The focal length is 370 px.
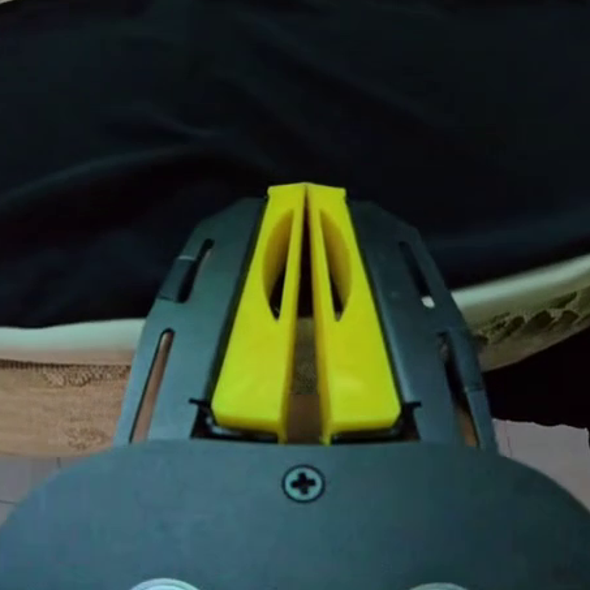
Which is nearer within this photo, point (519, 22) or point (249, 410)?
point (249, 410)

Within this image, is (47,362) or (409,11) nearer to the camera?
(47,362)

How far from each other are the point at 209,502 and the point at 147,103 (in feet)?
0.738

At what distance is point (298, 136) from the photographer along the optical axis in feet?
0.672

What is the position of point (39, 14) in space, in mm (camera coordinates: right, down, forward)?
(-233, -228, 210)

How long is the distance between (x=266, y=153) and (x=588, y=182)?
0.831 ft

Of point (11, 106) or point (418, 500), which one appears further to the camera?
point (11, 106)

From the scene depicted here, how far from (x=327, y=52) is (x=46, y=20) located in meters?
0.251

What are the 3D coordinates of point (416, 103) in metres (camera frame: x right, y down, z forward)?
(0.086, -0.130, 0.223)

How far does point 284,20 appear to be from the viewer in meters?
0.225

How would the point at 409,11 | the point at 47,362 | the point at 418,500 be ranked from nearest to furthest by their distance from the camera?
the point at 418,500, the point at 47,362, the point at 409,11

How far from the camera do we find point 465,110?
0.227 m

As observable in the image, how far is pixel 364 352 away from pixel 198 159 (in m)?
0.160

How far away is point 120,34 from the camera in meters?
0.211

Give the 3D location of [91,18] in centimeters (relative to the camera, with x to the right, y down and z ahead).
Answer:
(-17.4, -21.4, 21.4)

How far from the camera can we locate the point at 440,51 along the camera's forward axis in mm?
239

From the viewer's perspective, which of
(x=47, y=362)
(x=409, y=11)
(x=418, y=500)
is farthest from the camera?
(x=409, y=11)

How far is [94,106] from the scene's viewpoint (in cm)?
19.7

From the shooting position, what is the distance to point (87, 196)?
18.1cm

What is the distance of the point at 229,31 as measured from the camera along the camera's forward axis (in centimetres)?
21.8

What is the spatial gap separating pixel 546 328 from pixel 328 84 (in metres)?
0.259

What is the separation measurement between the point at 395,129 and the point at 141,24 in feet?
0.695

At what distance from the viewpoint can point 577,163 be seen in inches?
9.06
